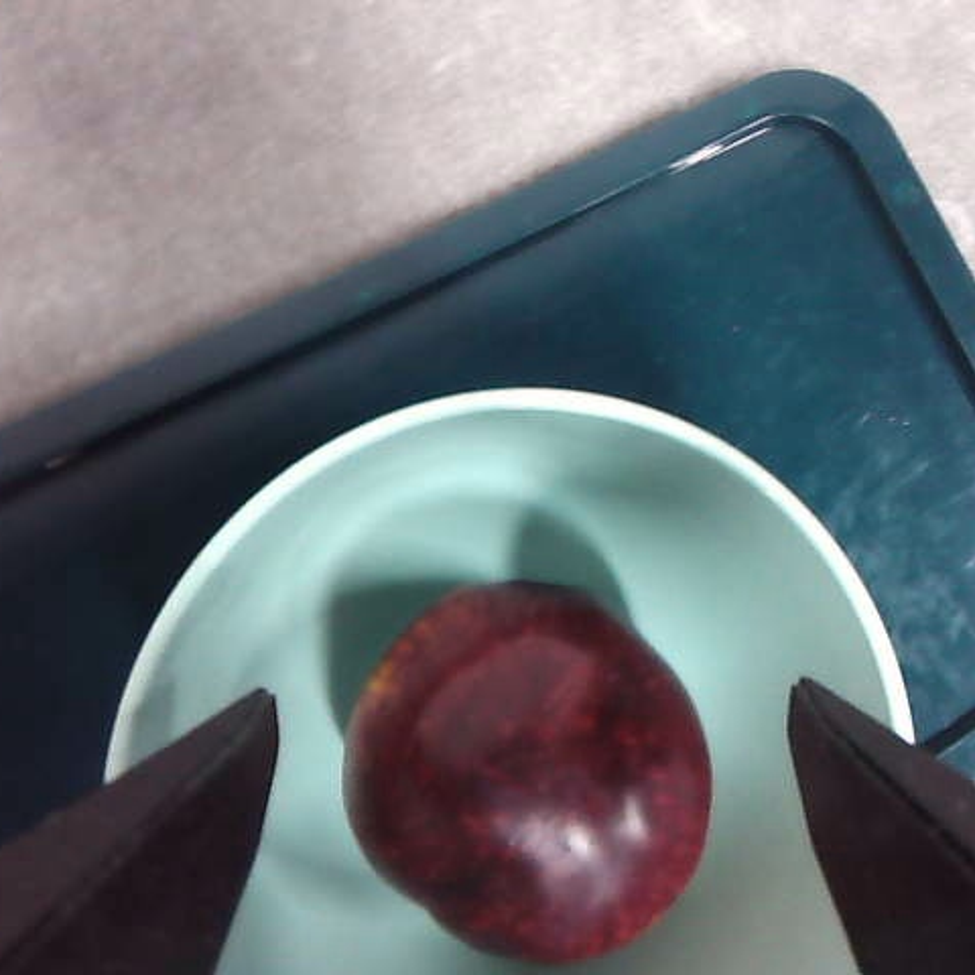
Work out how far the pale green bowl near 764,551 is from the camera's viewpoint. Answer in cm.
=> 16.3 centimetres.
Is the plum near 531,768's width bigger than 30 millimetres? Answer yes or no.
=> Yes.
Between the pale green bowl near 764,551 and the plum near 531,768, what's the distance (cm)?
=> 5.7 centimetres.
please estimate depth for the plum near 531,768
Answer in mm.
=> 136 millimetres.
